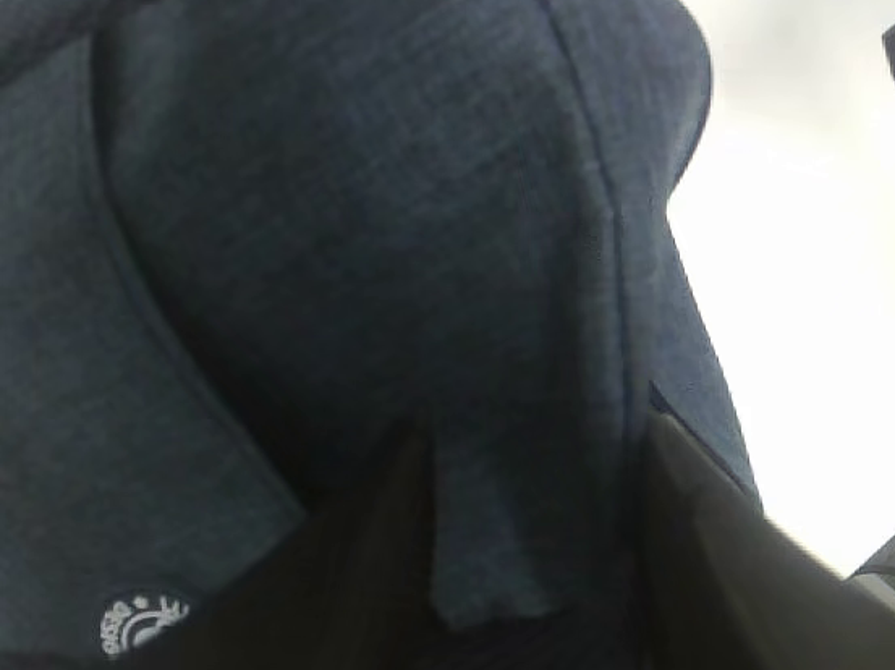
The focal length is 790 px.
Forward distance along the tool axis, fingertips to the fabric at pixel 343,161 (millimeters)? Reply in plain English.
Moving straight along its axis, the tool tip reaches the level of the fabric at pixel 343,161 after 12 mm.
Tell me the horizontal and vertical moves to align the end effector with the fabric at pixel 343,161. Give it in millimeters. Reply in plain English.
The end effector points straight at the fabric at pixel 343,161 after shifting 28 mm left and 49 mm up.
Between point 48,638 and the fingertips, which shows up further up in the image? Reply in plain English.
The fingertips are further up in the image.
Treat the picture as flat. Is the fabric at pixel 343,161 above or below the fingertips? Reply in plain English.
The fabric at pixel 343,161 appears above the fingertips in the picture.
